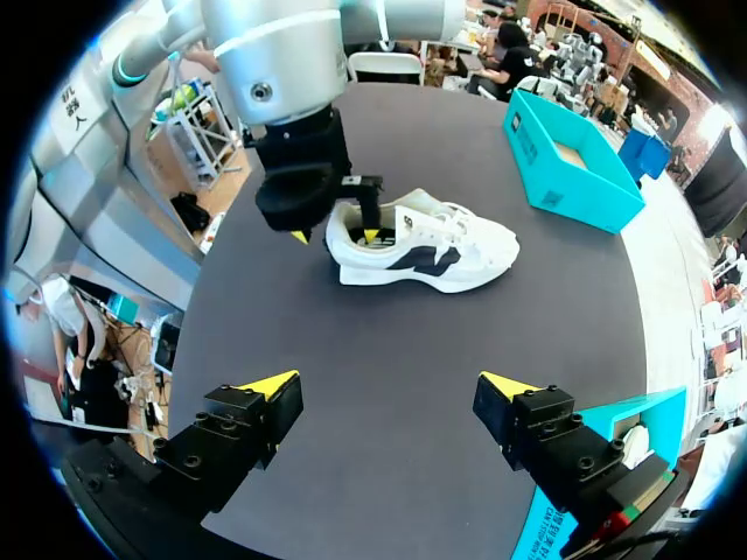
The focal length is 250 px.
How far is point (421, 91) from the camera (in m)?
0.66
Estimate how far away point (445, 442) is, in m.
0.28
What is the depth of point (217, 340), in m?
0.33
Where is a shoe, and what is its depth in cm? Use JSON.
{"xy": [432, 242], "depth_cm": 29.8}
